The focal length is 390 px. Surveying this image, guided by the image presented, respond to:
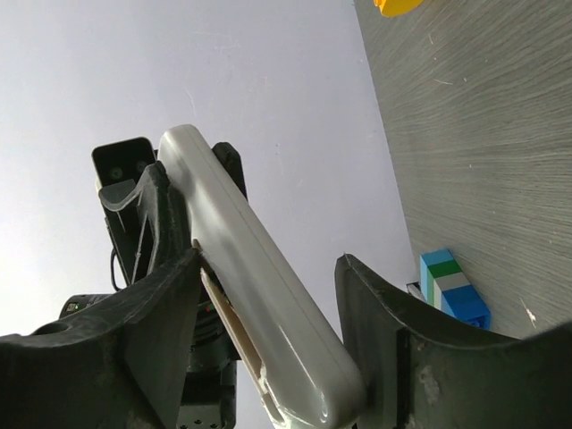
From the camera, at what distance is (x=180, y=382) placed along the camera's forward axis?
0.114 m

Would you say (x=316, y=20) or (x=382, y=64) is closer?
(x=382, y=64)

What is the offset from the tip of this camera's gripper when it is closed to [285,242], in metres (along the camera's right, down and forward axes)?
(0.005, 0.034, 0.552)

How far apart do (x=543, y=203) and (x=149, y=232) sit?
0.766 feet

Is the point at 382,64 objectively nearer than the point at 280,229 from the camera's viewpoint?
Yes

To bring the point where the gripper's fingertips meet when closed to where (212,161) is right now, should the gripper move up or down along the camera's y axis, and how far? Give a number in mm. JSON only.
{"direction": "up", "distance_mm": 38}

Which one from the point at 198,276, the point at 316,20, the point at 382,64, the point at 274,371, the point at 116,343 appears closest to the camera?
the point at 116,343

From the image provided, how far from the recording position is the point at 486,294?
1.199 ft

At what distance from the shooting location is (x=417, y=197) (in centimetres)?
50.6

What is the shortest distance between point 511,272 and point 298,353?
0.878 feet

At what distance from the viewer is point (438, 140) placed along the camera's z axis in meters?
0.387

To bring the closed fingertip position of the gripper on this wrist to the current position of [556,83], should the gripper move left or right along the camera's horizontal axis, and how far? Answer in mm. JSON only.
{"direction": "right", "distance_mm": 149}

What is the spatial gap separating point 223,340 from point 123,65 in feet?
1.881

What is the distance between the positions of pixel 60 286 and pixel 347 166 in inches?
22.89

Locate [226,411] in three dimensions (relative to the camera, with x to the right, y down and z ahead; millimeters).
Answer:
(-47, 155, 300)

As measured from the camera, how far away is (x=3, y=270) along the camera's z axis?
0.722 metres

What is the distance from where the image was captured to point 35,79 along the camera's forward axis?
0.669 m

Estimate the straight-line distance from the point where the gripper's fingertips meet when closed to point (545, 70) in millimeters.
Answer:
185

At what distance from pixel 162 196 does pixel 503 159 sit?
24.3 cm

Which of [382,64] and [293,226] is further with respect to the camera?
[293,226]

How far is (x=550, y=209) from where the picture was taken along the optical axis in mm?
238

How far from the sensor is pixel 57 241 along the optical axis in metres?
0.712

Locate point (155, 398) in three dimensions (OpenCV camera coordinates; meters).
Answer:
(-0.031, 0.044, 0.090)

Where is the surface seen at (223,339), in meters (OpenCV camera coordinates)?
(-0.045, 0.090, 0.276)

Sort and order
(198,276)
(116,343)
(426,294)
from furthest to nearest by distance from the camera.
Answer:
1. (426,294)
2. (198,276)
3. (116,343)

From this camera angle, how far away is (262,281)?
118 mm

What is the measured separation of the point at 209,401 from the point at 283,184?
1.472 ft
